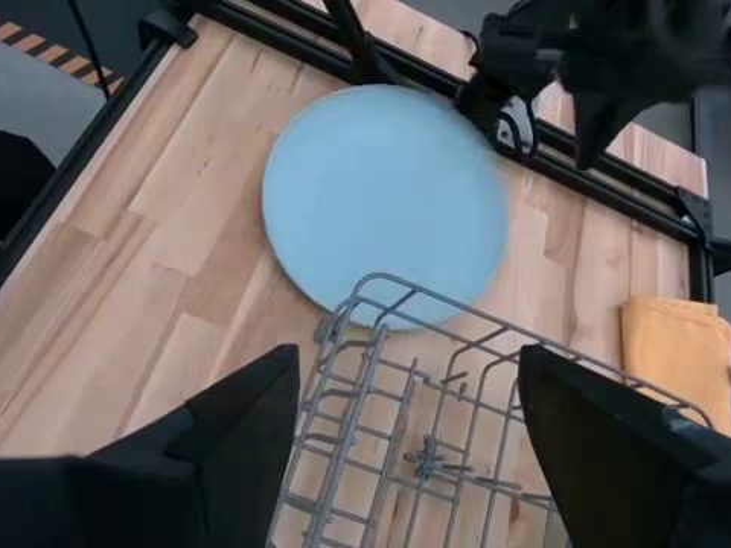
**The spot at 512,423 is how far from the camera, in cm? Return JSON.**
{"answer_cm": 49.9}

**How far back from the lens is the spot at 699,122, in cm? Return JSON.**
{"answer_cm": 219.8}

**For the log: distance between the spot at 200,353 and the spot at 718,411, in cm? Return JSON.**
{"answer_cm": 56.4}

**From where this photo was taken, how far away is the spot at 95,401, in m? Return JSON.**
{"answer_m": 0.394}

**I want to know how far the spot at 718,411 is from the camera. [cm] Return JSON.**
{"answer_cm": 55.2}

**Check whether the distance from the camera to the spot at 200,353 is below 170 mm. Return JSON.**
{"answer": false}

